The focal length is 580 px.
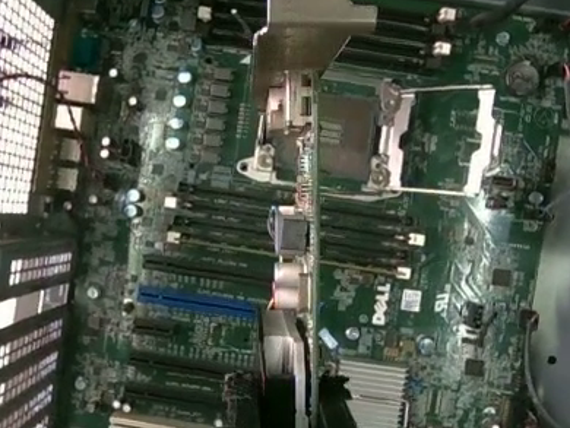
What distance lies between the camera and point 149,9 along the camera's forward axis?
0.36 metres

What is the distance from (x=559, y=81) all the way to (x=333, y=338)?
0.21m

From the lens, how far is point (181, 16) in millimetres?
357

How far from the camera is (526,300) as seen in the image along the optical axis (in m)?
0.36

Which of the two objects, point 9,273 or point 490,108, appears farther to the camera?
point 490,108

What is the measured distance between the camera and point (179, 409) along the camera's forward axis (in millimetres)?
355

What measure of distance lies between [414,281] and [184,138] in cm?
16.8

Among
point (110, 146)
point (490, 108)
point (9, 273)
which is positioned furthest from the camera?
point (110, 146)

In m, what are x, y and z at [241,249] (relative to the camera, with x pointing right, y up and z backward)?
(-0.027, -0.022, -0.356)

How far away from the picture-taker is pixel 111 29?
0.36m

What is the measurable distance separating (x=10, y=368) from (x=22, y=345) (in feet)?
0.05

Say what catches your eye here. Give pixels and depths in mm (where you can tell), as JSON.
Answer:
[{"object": "motherboard", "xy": [215, 368]}, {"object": "CPU socket", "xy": [433, 139], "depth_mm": 361}, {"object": "gpu", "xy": [287, 310], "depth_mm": 158}]

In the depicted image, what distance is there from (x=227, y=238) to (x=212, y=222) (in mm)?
13

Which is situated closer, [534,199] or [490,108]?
[490,108]

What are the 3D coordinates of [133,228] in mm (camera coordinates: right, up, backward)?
(-95, -9, -358)

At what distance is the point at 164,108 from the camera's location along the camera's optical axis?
1.176 ft

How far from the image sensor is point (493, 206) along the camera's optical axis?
35.9 cm

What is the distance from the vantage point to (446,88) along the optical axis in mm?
326
